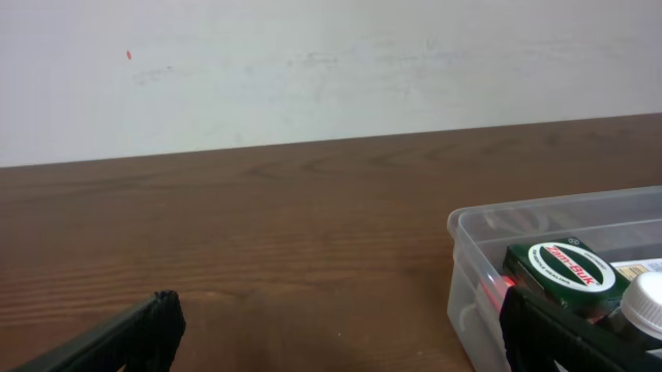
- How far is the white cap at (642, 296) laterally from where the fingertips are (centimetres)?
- 15.1 cm to the right, approximately.
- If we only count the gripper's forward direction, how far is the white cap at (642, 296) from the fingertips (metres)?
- 0.052 m or so.
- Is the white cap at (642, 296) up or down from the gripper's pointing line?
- Shift down.
